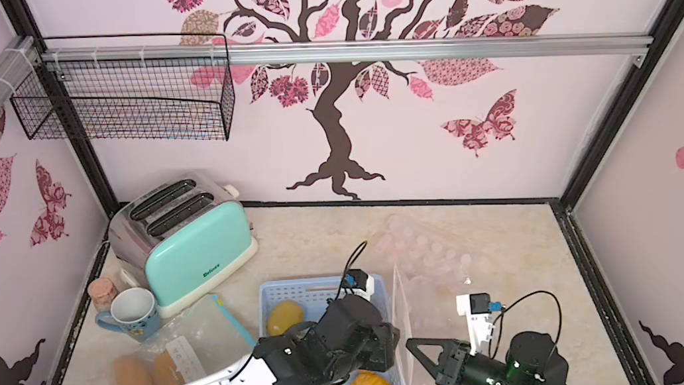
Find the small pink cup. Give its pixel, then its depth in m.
(102, 291), 0.932 m
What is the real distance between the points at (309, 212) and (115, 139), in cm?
48.8
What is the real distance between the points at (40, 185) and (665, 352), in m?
1.291
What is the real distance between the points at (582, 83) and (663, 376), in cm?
63.2
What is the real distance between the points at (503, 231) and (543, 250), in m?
0.102
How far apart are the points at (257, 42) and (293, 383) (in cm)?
69.5
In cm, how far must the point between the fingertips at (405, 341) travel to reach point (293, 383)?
27.7
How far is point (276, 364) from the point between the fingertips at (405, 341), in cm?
28.1
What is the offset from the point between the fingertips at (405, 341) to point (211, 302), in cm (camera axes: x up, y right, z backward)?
3.6, -36.2, -23.1
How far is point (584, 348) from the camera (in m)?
0.979
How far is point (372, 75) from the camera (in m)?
1.016
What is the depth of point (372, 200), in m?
1.256
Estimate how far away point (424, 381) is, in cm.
74.2
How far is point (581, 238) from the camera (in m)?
1.222
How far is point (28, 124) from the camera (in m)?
0.855
